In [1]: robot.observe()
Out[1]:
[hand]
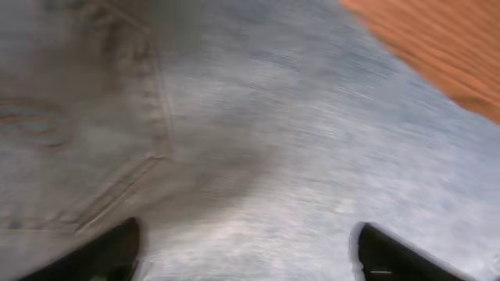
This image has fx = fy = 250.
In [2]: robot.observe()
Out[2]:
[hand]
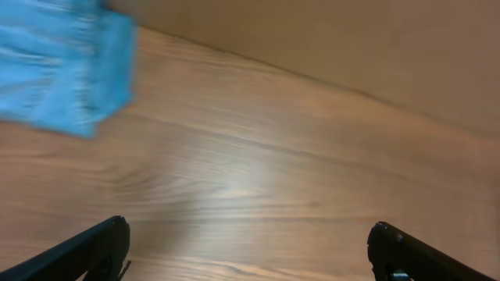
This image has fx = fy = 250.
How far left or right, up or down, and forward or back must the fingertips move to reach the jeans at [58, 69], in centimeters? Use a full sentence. Your fingertips get to the jeans at [58, 69] if you move the hand 27.7 centimetres left, 0.6 centimetres up and 29.9 centimetres forward.
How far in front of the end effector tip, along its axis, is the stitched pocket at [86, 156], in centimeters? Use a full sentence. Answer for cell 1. Ignoring sideways offset, the stitched pocket at [86, 156] is ahead of the fingertips along the gripper's pointing direction by 4.4 centimetres.
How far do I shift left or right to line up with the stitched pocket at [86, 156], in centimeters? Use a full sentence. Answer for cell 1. The left/right displacement of the stitched pocket at [86, 156] relative to the tool tip is 8.6 centimetres left.
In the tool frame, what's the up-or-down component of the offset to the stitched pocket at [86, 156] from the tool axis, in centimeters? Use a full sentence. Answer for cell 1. Seen from the wrist camera, the stitched pocket at [86, 156] sits off the gripper axis vertically, at 0.7 centimetres up.
